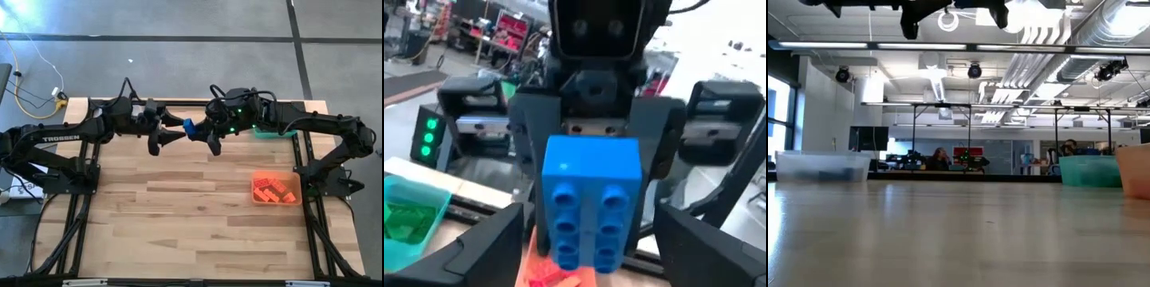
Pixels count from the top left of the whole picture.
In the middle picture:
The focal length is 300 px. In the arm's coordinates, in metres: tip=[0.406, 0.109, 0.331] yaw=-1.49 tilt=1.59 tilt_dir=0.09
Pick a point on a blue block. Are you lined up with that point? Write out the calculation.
Blue block: pixel (590, 202)
Where the gripper would land if lowered straight down: (595, 217)
Offset right in the image ~ -0.004 m
Offset up in the image ~ -0.004 m
Image right, in the arm's axes = (cos(yaw), sin(yaw)) = (cos(-1.49), sin(-1.49)) = (0.081, -0.997)
Image up, in the arm's axes = (-sin(yaw), cos(yaw)) = (0.997, 0.081)
Move = offset right * image right + offset up * image up = -0.004 * (0.081, -0.997) + (-0.004) * (0.997, 0.081) = (-0.004, 0.004) m
New position = tip + move = (0.406, 0.109) + (-0.004, 0.004) = (0.402, 0.113) m
Distance to move = sqrt((-0.004)**2 + 0.004**2) = 0.006 m
Lined up (within 0.02 m)? 0.006 < 0.02, so yes
